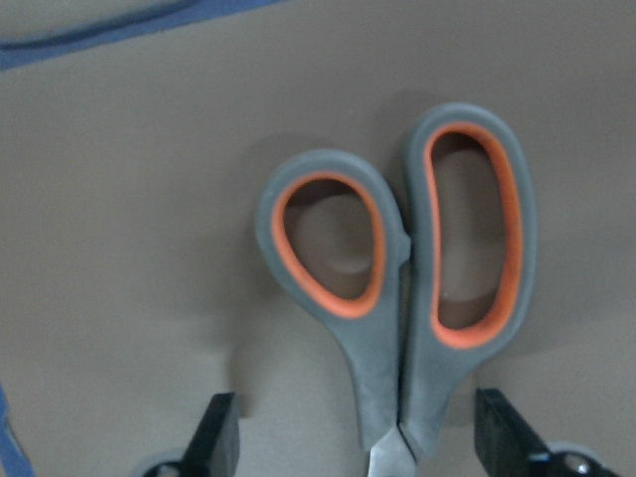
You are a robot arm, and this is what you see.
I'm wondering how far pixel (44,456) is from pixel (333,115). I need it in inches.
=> ~5.9 inches
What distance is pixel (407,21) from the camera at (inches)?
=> I'd estimate 5.0 inches.
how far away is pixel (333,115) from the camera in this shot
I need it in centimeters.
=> That's 13.2 centimeters.
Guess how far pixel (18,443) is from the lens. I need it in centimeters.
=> It's about 15.7 centimeters away.
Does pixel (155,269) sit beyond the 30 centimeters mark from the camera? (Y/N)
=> N
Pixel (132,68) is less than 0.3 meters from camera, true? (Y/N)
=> Y
